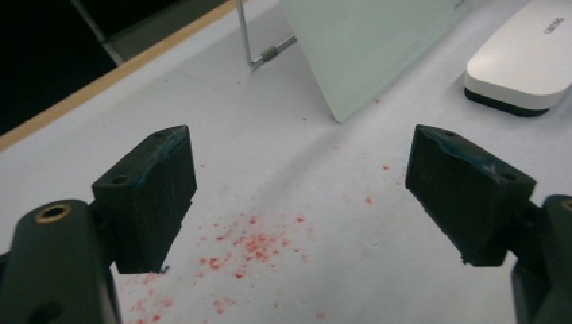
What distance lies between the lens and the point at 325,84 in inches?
8.60

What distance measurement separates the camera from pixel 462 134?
0.202 meters

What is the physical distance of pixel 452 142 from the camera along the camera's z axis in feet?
0.283

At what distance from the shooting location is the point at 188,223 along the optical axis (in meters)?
0.204

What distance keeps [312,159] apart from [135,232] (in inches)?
6.22

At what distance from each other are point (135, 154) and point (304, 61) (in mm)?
258

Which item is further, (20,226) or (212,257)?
(212,257)

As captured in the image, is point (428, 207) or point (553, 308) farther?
point (428, 207)

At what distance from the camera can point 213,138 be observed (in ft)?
0.852

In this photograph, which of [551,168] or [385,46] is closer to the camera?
[551,168]

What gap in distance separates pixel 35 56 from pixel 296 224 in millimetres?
1503

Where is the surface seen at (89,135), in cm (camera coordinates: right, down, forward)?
(-20.7, -2.7, 30.8)

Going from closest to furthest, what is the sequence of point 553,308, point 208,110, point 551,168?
point 553,308 < point 551,168 < point 208,110

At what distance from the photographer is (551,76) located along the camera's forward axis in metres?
0.188

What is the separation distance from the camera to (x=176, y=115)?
0.296m

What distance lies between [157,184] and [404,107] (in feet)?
0.678

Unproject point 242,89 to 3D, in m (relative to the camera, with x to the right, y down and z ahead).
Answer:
(-0.044, -0.074, 0.300)

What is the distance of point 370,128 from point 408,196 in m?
0.065

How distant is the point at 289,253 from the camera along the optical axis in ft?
0.572

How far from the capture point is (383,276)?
0.505ft

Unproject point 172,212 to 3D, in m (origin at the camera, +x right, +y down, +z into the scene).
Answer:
(-0.034, 0.015, 0.088)

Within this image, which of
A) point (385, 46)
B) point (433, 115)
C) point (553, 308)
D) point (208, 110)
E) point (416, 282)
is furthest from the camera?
point (208, 110)

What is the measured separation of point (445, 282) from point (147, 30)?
1.624 meters
